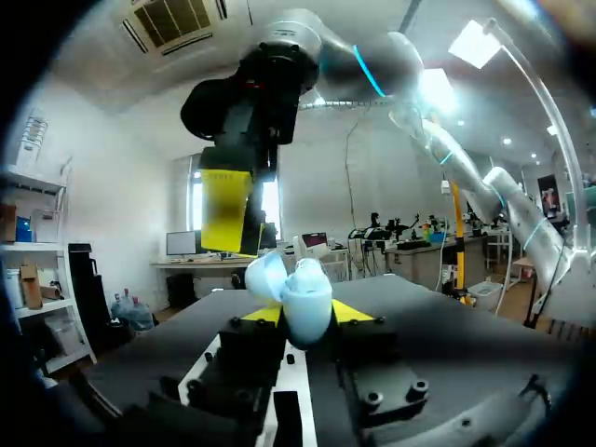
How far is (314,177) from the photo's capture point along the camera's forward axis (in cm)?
284.3

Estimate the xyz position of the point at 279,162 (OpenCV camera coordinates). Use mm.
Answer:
(-413, -1005, 2892)

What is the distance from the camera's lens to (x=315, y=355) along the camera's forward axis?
0.238m

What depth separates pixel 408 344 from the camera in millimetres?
223

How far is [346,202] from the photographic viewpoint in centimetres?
278.7

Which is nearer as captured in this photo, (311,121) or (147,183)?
(147,183)

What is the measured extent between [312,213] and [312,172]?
622 millimetres

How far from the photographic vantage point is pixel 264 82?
0.130 m

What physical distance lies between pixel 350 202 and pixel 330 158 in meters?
0.741

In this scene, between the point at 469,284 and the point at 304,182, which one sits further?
the point at 304,182

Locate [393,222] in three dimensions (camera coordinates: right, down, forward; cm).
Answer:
(83.5, -5.4, 175.8)

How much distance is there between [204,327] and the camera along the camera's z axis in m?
0.339

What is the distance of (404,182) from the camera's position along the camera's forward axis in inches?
108.04

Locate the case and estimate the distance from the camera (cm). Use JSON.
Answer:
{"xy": [302, 296], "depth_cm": 7.9}

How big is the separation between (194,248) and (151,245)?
2.262 ft

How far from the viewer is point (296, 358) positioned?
0.226 m

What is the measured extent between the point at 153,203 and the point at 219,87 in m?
3.040

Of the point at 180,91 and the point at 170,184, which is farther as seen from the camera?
the point at 170,184
